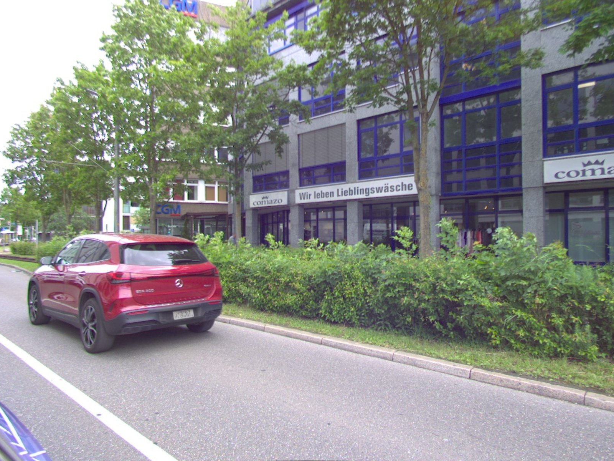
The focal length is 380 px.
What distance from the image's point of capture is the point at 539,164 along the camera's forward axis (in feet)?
42.1

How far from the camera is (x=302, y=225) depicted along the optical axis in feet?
67.1

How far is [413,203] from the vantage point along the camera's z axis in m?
18.9

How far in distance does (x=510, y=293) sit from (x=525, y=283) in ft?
0.75

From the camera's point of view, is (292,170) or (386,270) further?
(292,170)

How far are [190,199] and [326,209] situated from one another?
18509mm

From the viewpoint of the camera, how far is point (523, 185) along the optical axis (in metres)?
13.3

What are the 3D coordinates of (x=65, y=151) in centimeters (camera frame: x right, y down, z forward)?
(-1973, -626, 3143)

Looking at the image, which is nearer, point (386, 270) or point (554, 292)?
point (554, 292)

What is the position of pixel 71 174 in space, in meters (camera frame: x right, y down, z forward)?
(-19.12, -4.44, 31.29)

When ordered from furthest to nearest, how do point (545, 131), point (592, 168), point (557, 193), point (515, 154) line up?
point (557, 193) > point (515, 154) > point (545, 131) > point (592, 168)

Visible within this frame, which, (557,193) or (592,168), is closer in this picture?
(592,168)

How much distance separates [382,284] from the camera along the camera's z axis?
596cm

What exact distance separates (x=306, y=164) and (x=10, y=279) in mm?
13864

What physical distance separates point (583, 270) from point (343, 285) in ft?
10.3

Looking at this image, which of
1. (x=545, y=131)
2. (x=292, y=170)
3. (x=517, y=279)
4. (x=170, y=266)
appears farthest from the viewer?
(x=292, y=170)

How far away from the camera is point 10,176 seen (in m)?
34.3

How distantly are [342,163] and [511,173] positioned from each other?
7.45 meters

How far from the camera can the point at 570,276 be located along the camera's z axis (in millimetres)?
4544

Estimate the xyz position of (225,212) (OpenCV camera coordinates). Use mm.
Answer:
(-7162, -1538, 33587)

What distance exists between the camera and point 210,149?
54.4 ft

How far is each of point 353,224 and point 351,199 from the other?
113cm

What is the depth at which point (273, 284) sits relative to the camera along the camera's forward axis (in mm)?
7059
